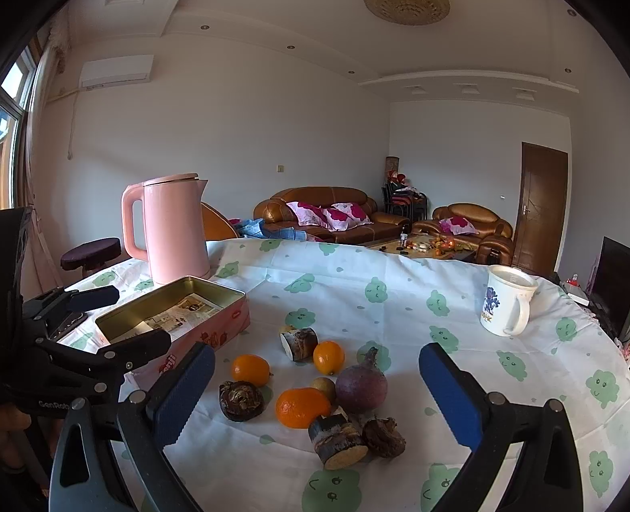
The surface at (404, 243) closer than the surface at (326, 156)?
yes
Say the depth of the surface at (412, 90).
Around 11.1 feet.
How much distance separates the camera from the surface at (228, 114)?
It's 7.7 feet away.
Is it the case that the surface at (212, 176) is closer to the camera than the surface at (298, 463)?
no
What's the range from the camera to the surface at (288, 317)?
The depth is 1.2 feet.
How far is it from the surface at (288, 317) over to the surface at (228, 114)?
Straight line: 9.2 feet.
